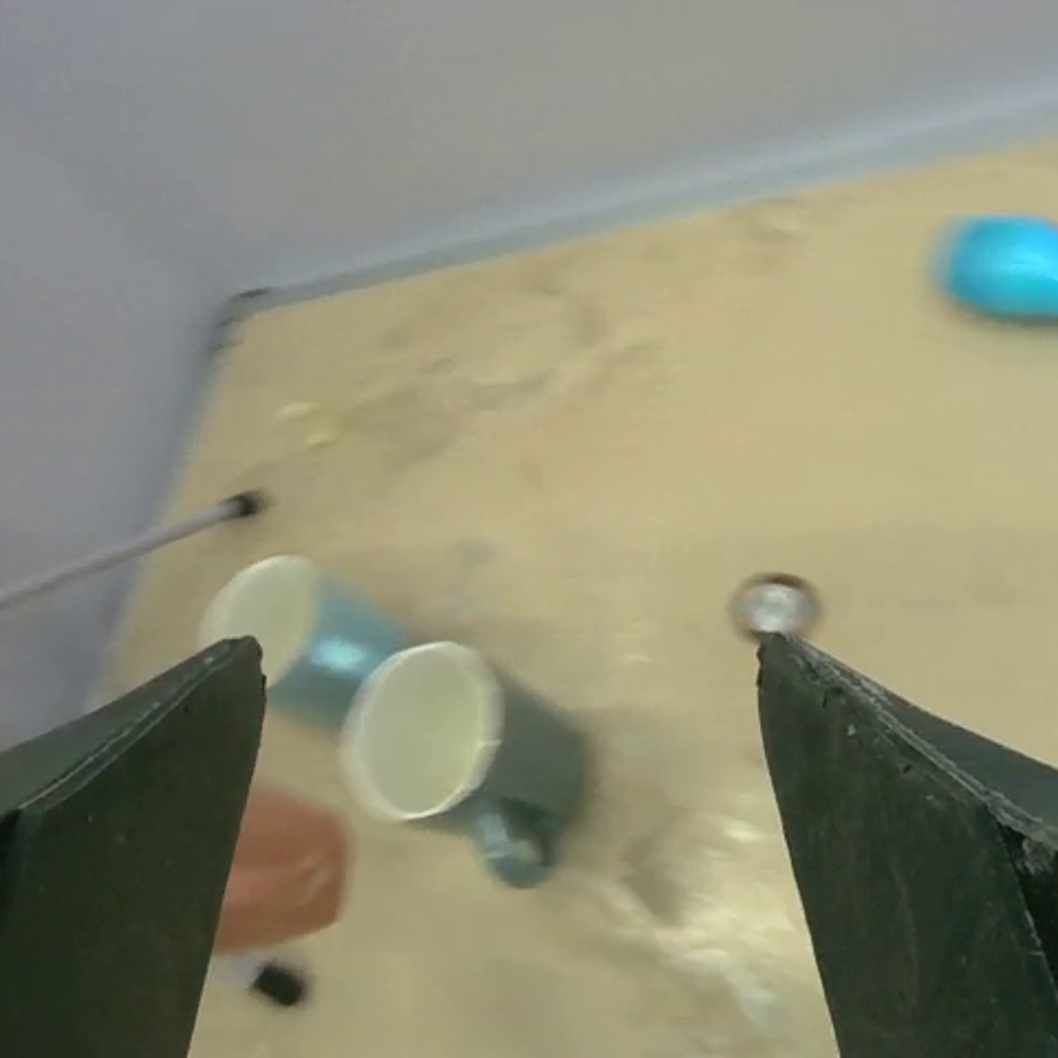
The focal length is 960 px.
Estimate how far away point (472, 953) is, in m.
0.499
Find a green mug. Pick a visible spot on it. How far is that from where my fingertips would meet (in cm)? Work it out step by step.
Where the fingertips would meet: at (501, 712), depth ≈ 14.8 cm
Green mug: at (459, 750), depth ≈ 44.1 cm
Ahead = object depth − fingertip depth = 44.1 − 14.8 = 29.3 cm
Right of the fingertips ≈ -2.3 cm
Down from the fingertips ≈ 7.0 cm
Total distance = √(ahead² + right² + down²) = √(29.3² + (-2.3)² + 7.0²) = 30.2 cm
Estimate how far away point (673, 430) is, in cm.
56.8
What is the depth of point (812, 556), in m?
0.488
